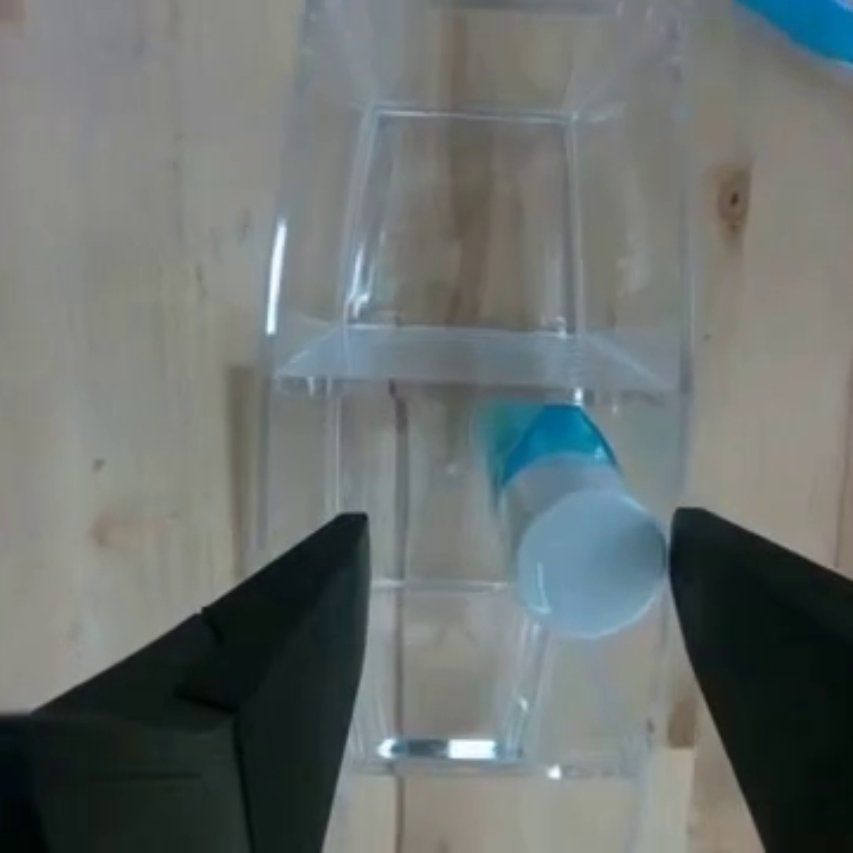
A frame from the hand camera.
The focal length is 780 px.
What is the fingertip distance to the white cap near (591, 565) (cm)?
~0.8 centimeters

